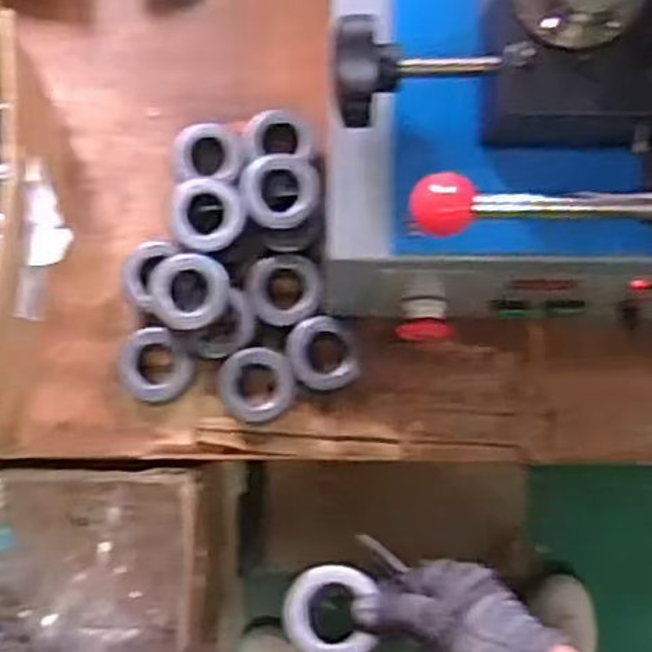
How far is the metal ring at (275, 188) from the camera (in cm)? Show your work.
Opposite edges: (239, 192), (322, 192)
True size ≈ 6.7 cm
Size in pixels = 322 - 239 = 83 px
Focal length ≈ 880 px
Depth = focal length · true size / size in pixels = 880 · 6.7 / 83 = 71.0 cm
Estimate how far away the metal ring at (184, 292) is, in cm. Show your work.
Opposite edges: (148, 291), (230, 291)
True size ≈ 6.5 cm
Size in pixels = 230 - 148 = 82 px
Depth = focal length · true size / size in pixels = 880 · 6.5 / 82 = 69.8 cm
